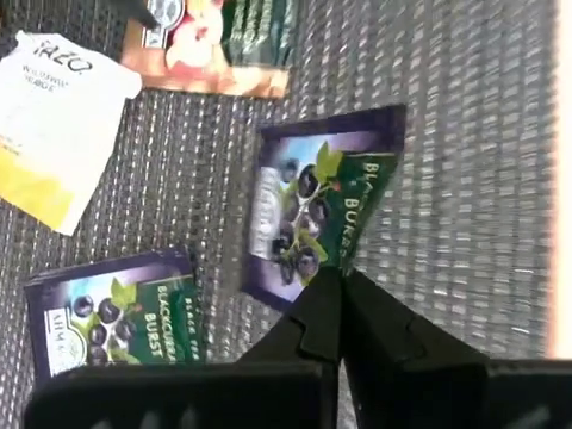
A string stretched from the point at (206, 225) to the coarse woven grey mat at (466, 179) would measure 10.4 cm.
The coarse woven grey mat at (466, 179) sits 14.1 cm from the camera.
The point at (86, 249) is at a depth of 17.2 cm.
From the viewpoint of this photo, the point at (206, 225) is 16.1 cm away.
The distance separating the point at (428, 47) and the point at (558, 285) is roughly 10.1 cm.
